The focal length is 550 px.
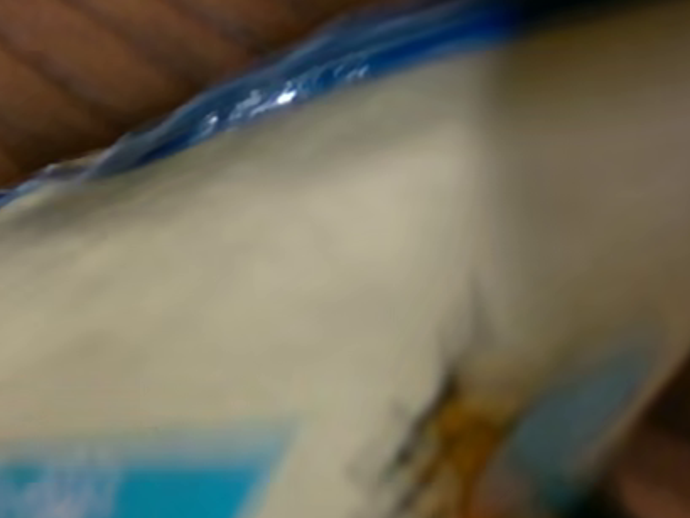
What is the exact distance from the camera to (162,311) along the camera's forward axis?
0.341 ft

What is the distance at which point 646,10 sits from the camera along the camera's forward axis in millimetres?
87

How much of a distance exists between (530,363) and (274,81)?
6.6cm

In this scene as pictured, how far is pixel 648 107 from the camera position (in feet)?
0.294

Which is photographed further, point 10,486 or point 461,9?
point 10,486

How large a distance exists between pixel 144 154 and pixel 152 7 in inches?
1.03

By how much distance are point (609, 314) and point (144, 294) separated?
0.083 metres

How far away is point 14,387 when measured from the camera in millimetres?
110

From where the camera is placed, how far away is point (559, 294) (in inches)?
3.83

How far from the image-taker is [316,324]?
0.335 feet

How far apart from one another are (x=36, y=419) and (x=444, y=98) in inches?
4.14

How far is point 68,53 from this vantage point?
96 mm

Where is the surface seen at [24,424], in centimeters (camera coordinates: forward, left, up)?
(11.2, 7.0, -3.7)

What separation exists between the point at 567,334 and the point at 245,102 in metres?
0.068

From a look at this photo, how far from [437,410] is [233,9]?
8.0 centimetres

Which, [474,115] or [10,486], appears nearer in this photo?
[474,115]

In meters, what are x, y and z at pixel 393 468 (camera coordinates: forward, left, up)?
(0.109, -0.009, -0.040)

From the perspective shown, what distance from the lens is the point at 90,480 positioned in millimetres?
66

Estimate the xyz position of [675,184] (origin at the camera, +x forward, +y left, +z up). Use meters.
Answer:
(0.092, -0.050, 0.012)

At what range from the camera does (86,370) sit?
0.108 metres
